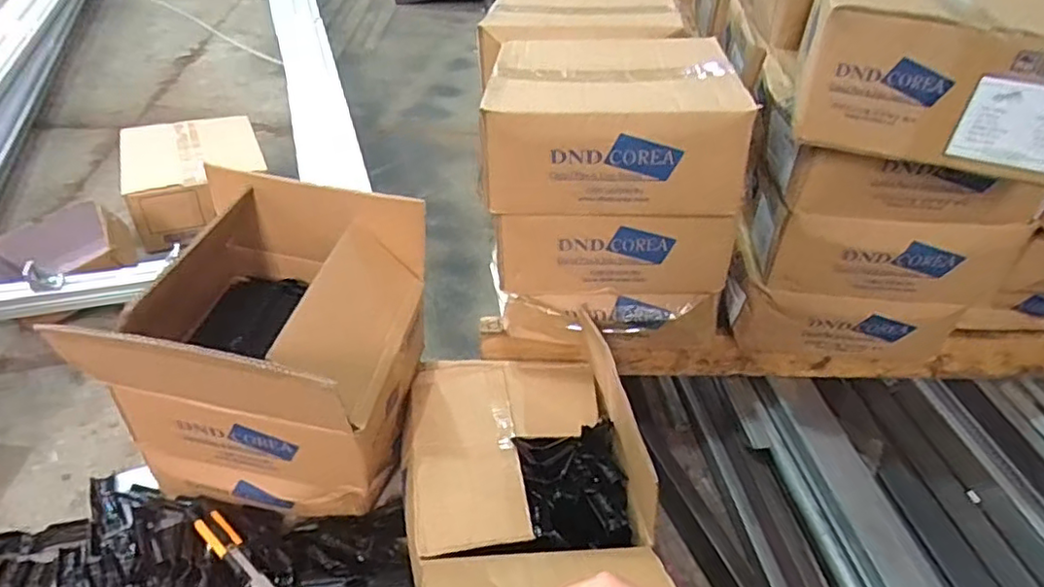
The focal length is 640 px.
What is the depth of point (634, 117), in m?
0.76
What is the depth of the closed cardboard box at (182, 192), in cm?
140.5
